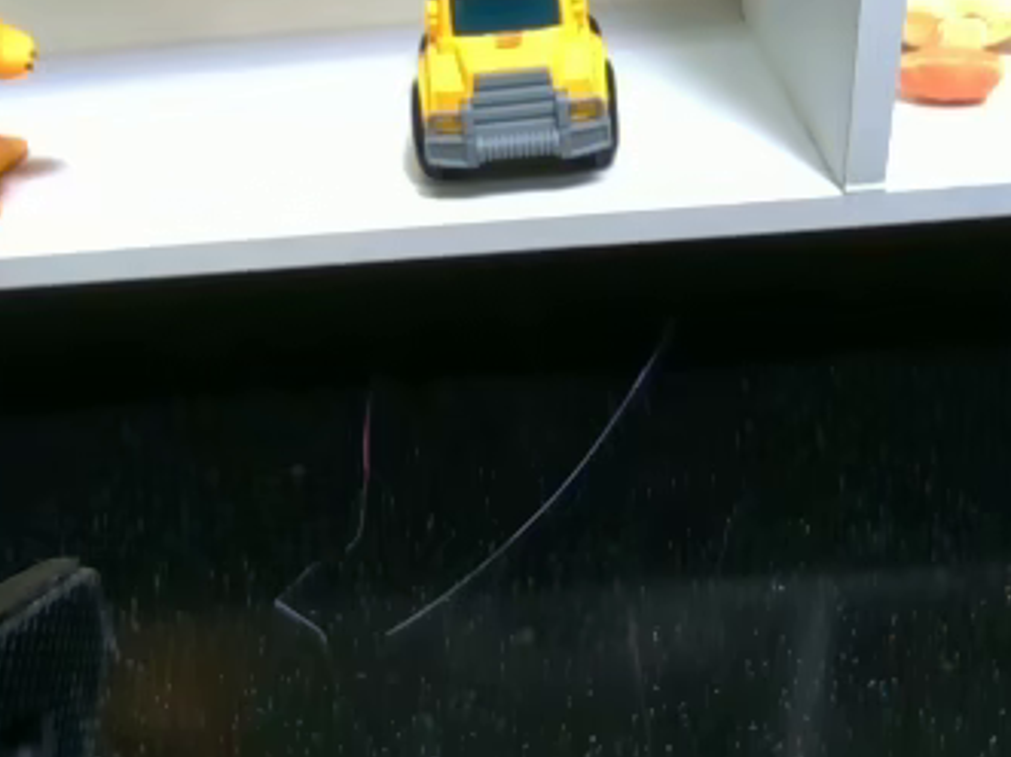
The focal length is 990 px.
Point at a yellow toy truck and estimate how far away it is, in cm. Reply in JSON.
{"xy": [514, 53], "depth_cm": 26.8}
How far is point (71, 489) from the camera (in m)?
0.36
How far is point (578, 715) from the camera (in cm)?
26.1
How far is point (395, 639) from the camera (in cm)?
28.8
